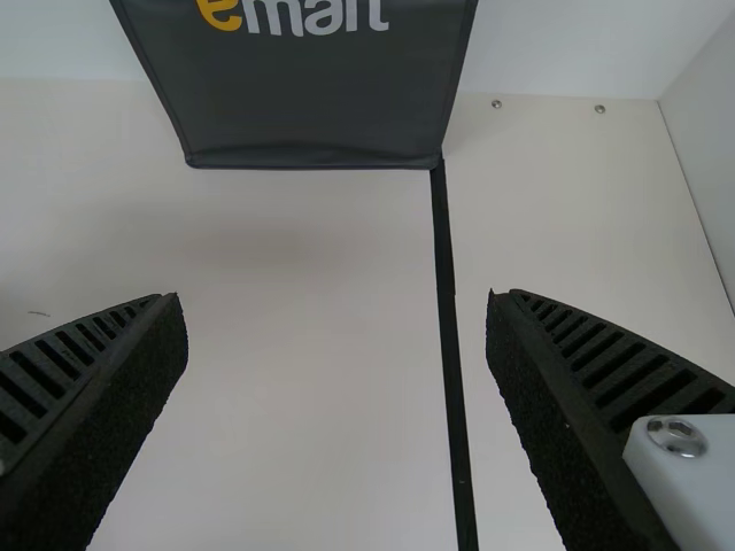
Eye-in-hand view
depth of the spot at pixel (59,505) - 0.07 m
the spot at pixel (469,231) depth value - 0.51 m
the spot at pixel (695,38) observed depth - 0.53 m
the spot at pixel (70,25) z-depth - 0.51 m
farther of the spot at pixel (613,235) and the spot at pixel (656,451) - The spot at pixel (613,235)
camera-to-spot at pixel (16,359) distance - 0.08 m
